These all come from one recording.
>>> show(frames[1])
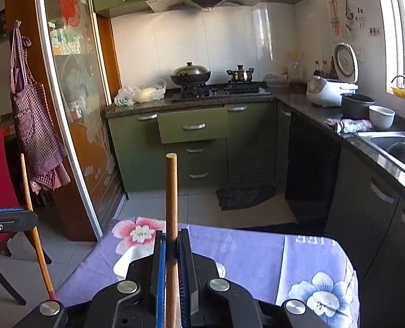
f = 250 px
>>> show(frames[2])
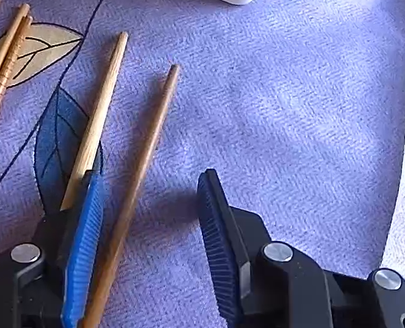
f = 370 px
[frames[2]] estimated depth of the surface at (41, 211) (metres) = 0.12
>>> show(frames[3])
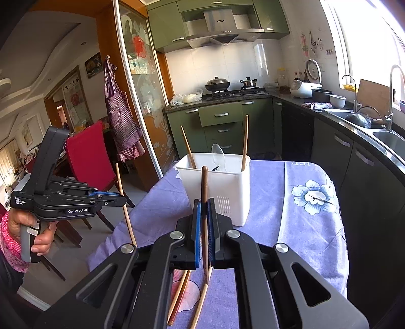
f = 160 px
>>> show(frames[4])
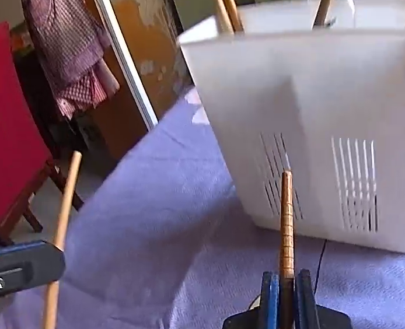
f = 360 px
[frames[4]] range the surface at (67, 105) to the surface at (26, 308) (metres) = 1.25
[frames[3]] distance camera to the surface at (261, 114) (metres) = 1.66
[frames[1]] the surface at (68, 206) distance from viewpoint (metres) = 1.43
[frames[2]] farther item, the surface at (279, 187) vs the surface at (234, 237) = surface at (279, 187)
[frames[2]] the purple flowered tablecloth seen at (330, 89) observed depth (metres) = 0.15
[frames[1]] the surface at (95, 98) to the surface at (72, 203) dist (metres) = 0.77
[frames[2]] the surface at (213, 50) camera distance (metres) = 0.15
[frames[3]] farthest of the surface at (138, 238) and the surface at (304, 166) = surface at (304, 166)
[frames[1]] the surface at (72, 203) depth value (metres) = 1.40
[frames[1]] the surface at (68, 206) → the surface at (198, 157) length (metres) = 1.02
